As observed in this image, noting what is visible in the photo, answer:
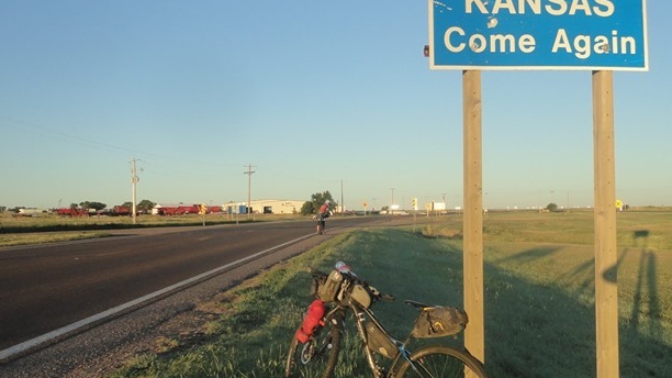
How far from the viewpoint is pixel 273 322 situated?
7.10 m

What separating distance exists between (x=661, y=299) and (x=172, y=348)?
14183 millimetres

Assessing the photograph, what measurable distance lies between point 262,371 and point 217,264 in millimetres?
10808

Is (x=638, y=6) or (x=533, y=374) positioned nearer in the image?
(x=638, y=6)

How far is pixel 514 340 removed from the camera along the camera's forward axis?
8.45m

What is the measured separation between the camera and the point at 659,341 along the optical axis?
9.93 metres

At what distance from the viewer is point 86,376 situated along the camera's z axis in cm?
494

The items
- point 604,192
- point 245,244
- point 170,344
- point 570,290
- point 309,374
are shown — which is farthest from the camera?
point 245,244

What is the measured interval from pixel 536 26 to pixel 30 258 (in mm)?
16751

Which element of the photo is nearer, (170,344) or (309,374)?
(309,374)

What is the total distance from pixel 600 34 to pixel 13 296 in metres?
9.62

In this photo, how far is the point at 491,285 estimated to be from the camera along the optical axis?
46.9 ft

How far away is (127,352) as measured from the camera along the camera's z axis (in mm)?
5787

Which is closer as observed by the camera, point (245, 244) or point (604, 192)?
point (604, 192)

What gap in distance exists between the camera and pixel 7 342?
6.45 metres

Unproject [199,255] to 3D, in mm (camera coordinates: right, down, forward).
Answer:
(-4130, 2048, 18374)

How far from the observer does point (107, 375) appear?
16.0ft

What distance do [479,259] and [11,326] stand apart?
597cm

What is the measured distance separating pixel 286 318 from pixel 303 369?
8.70ft

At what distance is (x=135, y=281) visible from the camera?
1166cm

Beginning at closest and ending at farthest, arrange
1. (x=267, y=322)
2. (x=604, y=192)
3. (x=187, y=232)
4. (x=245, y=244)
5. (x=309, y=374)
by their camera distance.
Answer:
1. (x=604, y=192)
2. (x=309, y=374)
3. (x=267, y=322)
4. (x=245, y=244)
5. (x=187, y=232)

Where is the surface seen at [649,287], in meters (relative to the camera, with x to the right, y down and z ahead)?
(10.05, 3.15, 17.61)

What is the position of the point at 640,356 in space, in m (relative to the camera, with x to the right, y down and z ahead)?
(4.80, 2.64, 8.65)
